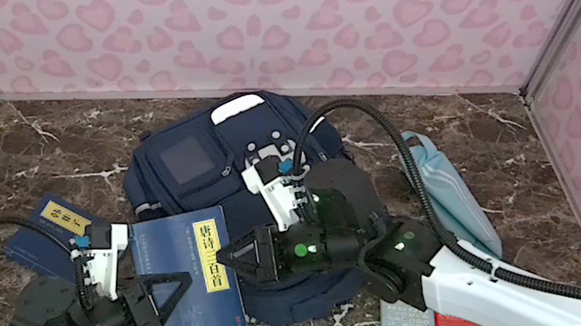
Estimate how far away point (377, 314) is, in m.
0.916
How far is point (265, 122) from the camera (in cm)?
110.3
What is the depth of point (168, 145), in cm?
107.5
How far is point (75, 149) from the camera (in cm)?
114.5
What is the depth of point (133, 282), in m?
0.706
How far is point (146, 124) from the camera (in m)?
1.189
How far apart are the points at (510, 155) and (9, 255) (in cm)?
94.5
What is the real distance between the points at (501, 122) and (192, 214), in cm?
75.2
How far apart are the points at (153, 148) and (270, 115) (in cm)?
23.1
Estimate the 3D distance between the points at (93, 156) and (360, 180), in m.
0.659
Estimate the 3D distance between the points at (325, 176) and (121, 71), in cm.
70.5
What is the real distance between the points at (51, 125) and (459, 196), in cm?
78.9
